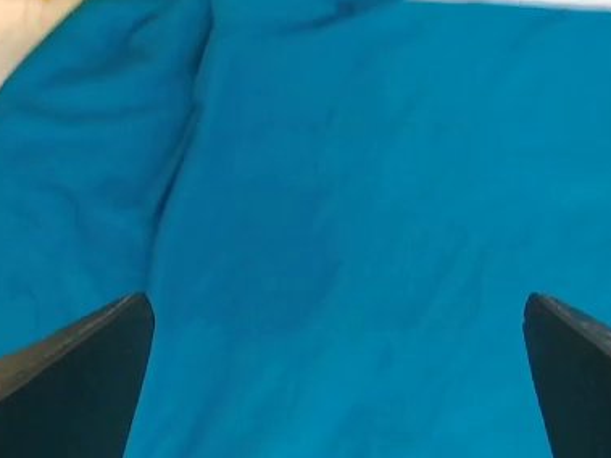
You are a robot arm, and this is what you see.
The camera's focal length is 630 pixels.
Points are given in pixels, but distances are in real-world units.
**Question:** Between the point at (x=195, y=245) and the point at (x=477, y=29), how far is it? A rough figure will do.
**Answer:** 18 cm

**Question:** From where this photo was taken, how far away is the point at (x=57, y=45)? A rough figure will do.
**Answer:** 32 cm

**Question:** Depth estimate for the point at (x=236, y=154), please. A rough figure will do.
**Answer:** 32 cm

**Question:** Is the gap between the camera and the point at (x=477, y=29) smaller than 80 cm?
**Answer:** yes

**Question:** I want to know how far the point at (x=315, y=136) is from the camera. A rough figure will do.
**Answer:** 32 cm

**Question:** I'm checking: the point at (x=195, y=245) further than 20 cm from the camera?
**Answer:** yes

